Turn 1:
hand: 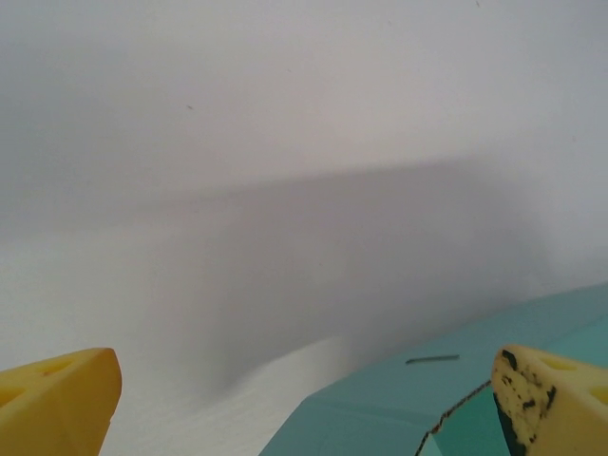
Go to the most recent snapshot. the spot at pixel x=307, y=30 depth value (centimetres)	27.9
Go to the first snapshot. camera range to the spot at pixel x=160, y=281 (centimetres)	19.9
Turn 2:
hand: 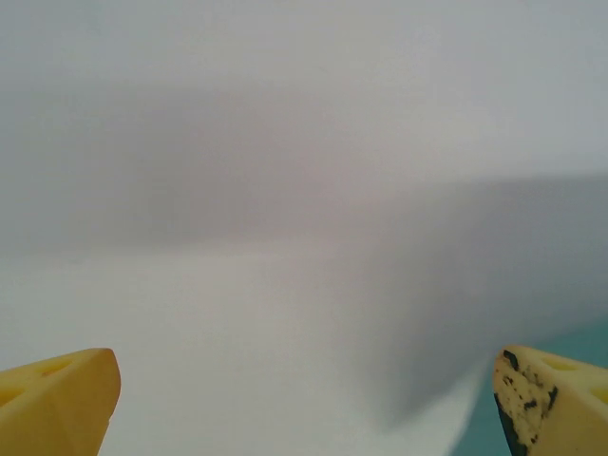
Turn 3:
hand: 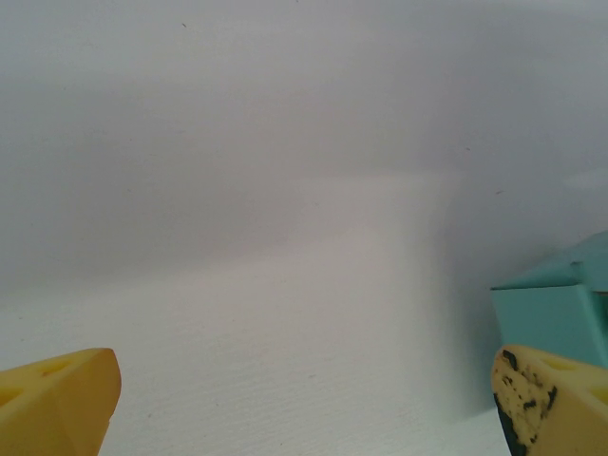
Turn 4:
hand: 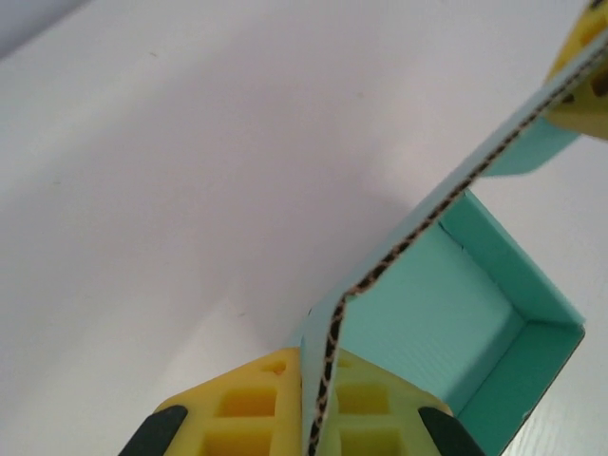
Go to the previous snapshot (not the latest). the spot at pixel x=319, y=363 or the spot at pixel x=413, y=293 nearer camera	spot at pixel x=319, y=363
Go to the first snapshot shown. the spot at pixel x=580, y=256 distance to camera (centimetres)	35.3
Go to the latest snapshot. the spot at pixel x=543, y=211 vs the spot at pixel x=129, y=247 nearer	spot at pixel x=129, y=247
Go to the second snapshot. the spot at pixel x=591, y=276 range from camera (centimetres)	25.9
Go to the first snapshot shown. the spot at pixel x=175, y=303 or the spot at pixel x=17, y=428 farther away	spot at pixel x=175, y=303
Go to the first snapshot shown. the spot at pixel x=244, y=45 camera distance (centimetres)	25.4
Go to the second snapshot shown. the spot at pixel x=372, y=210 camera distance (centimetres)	23.7
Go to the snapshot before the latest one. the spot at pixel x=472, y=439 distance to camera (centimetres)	21.8
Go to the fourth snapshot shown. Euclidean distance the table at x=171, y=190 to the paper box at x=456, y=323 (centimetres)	21.8
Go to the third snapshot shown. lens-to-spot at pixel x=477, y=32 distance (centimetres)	30.3
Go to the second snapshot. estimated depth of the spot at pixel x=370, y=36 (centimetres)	27.0
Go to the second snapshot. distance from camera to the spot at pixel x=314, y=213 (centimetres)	22.9
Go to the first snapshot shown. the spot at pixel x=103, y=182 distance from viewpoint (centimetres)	19.9
